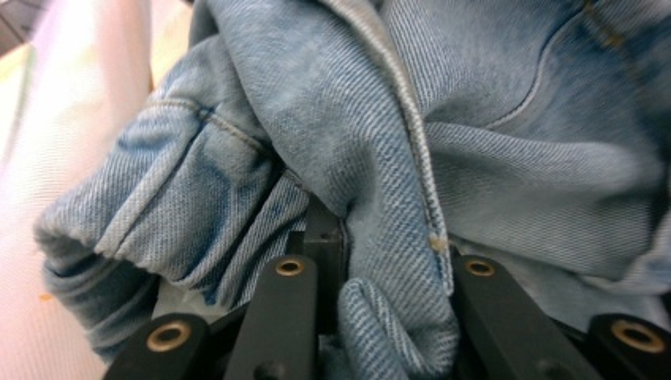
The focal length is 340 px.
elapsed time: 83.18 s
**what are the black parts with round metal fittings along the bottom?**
The gripper's fingers.

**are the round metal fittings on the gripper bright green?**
No, they're brass-coloured.

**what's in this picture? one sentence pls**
A close-up of a crumpled light-blue denim garment with black gripper fingers at the bottom edge, next to a pale whitish-pink surface.

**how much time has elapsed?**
83.18 s

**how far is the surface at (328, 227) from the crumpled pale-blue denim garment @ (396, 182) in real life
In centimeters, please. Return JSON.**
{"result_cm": 2.1}

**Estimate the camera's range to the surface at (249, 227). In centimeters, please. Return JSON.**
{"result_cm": 9.7}

